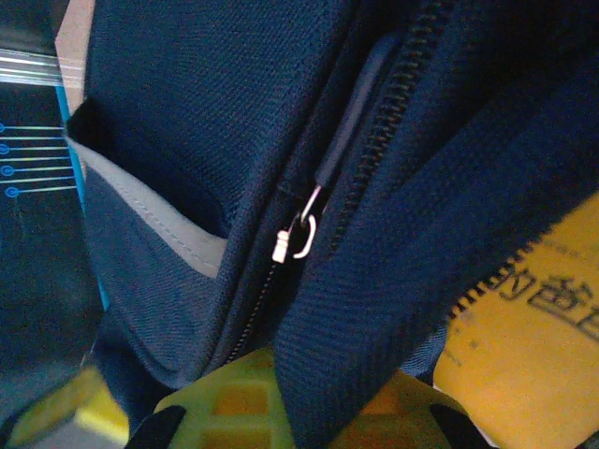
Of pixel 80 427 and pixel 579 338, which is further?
pixel 80 427

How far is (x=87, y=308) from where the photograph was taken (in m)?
0.67

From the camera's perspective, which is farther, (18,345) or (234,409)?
(18,345)

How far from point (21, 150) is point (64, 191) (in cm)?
9.2

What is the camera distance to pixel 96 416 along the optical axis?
19.4cm

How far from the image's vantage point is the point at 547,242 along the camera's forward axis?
13.1cm

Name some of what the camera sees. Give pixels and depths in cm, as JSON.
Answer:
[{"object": "yellow book", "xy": [538, 318], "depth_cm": 13.7}]

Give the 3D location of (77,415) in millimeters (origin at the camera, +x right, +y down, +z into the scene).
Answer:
(-117, 98, 190)

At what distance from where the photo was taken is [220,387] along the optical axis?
0.07 metres

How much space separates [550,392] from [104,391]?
0.22 metres

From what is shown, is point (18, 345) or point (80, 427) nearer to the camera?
point (80, 427)

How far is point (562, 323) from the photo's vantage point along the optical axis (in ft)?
0.43

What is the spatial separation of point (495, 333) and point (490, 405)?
0.03 metres

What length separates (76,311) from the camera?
66.0 cm

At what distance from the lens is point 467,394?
0.16 metres

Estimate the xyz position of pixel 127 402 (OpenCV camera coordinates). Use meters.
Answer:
(-0.096, 0.097, 0.202)

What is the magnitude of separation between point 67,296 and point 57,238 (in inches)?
4.17

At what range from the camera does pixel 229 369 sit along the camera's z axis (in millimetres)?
75
